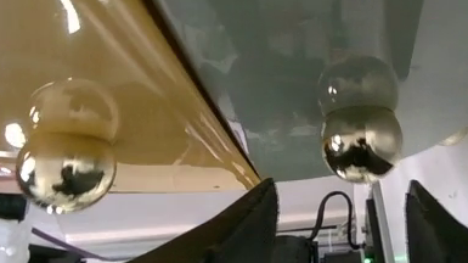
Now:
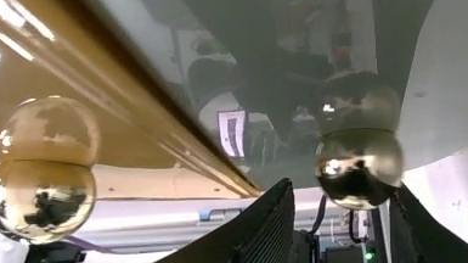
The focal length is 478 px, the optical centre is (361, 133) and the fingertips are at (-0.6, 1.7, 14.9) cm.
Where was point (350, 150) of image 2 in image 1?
[353, 126]
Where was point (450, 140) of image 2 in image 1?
[445, 121]
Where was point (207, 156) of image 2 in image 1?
[223, 139]
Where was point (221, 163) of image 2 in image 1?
[235, 150]
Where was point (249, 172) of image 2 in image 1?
[254, 164]
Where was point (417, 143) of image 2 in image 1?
[414, 124]
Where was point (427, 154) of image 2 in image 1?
[423, 135]
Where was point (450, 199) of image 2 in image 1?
[447, 191]
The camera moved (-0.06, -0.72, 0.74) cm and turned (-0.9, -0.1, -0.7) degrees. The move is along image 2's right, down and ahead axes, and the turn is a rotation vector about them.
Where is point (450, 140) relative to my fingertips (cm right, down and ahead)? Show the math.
In image 1: (445, 121)
Lens distortion: small
With the camera's turn undone = (445, 121) rotated by (0.9, 0.1, 0.7) degrees = (446, 115)
Disparity in y = 115 - 140 = -25 px
Pixels from centre = 115 - 133 = -18 px
Depth = (focal length * move down - pixels from centre * move ahead) / disparity = (478 * (-0.72) - (-18) * 0.74) / (-25) = (-344.16 - (-13.32)) / (-25) = -330.84 / (-25) = 13.2 cm
Right of the camera = (x - centre x) * depth / focal length = (450 - 361) * 13.2 / 478 = 2.5 cm
Down from the camera = (y - centre y) * depth / focal length = (140 - 133) * 13.2 / 478 = 0.2 cm
Offset = (right, down, depth) - fingertips = (2.5, 0.2, 13.2) - (-0.6, 1.7, 14.9) = (3.1, -1.5, -1.7) cm
Would the fingertips close on that exact spot? no
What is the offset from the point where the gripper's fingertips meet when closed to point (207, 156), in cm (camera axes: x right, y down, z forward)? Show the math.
In image 1: (223, 139)
Lens distortion: small
With the camera's turn undone = (223, 139) rotated by (0.9, 0.1, 0.7) degrees = (224, 130)
Disparity in y = 130 - 156 = -26 px
Pixels from centre = 130 - 133 = -3 px
Depth = (focal length * move down - pixels from centre * move ahead) / disparity = (478 * (-0.72) - (-3) * 0.74) / (-26) = (-344.16 - (-2.22)) / (-26) = -341.94 / (-26) = 13.2 cm
Right of the camera = (x - centre x) * depth / focal length = (207 - 361) * 13.2 / 478 = -4.3 cm
Down from the camera = (y - centre y) * depth / focal length = (156 - 133) * 13.2 / 478 = 0.6 cm
Offset = (right, down, depth) - fingertips = (-4.3, 0.6, 13.2) - (-0.6, 1.7, 14.9) = (-3.7, -1.1, -1.7) cm
Would the fingertips close on that exact spot? no
